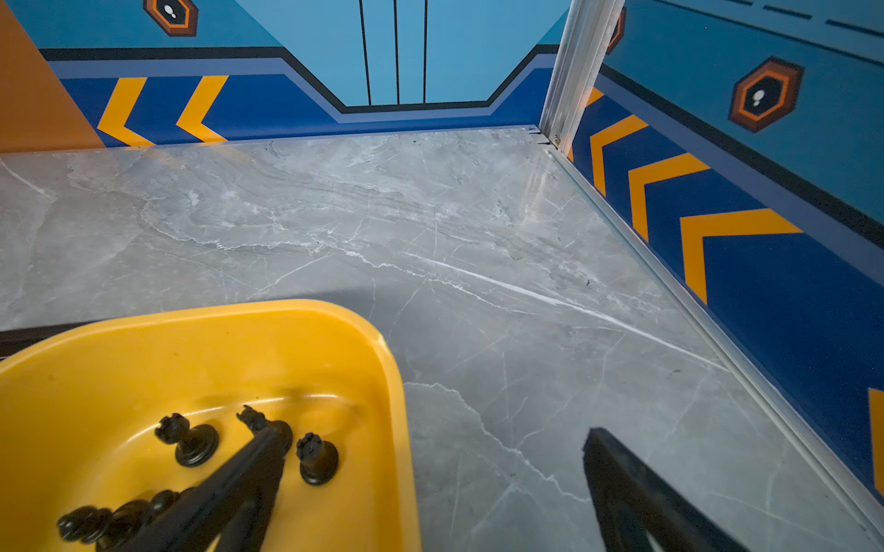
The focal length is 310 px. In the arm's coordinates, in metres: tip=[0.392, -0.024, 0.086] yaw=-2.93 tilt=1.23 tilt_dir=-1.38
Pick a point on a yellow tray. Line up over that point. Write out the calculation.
Yellow tray: at (299, 359)
Where the gripper would land: (423, 494)
Offset right in the image: about -0.064 m
Offset up in the image: about 0.050 m
Image right, in the arm's axes = (cos(yaw), sin(yaw)) = (cos(-2.93), sin(-2.93)) = (-0.978, -0.210)
Image up, in the arm's axes = (-sin(yaw), cos(yaw)) = (0.210, -0.978)
Move = offset right * image right + offset up * image up = -0.064 * (-0.978, -0.210) + 0.050 * (0.210, -0.978) = (0.073, -0.035) m
Goal = tip + move = (0.392, -0.024) + (0.073, -0.035) = (0.465, -0.059) m
Length of the move = sqrt(0.073^2 + (-0.035)^2) = 0.081 m
Already lined up (within 0.02 m)? 0.081 >= 0.02, so no
